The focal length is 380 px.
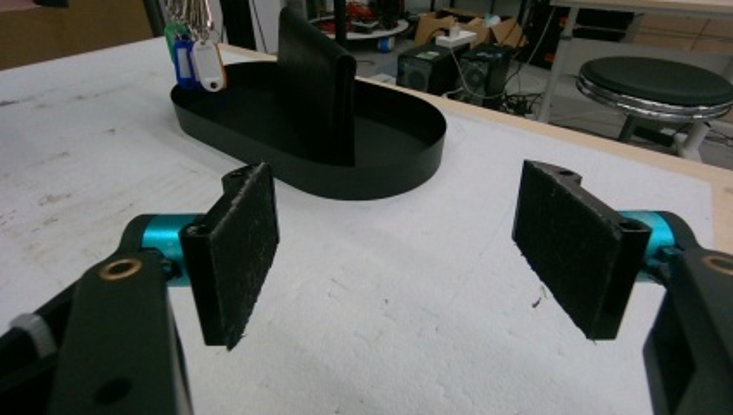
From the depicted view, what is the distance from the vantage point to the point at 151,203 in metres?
0.28

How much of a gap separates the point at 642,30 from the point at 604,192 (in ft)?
5.60

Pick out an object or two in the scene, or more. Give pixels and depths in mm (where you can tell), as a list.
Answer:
- tags (196,57): 345 mm
- tray (381,165)

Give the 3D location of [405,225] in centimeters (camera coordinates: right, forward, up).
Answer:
(2.7, 26.1, -1.3)

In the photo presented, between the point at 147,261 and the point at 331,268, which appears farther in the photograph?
the point at 331,268

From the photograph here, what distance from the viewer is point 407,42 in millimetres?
3179

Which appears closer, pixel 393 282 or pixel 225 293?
pixel 225 293

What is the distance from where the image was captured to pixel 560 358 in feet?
0.60

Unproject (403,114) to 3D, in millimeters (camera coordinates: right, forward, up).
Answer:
(38, 382, 93)

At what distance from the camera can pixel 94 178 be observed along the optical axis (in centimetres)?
30.5

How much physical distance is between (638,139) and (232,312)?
6.924ft

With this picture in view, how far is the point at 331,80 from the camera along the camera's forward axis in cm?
27.4

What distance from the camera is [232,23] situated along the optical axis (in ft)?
4.48

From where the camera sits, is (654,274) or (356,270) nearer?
(654,274)

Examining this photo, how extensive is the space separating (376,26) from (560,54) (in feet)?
5.87

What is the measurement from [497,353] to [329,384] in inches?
3.27

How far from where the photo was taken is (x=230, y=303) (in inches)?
3.21

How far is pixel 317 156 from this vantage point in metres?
0.33
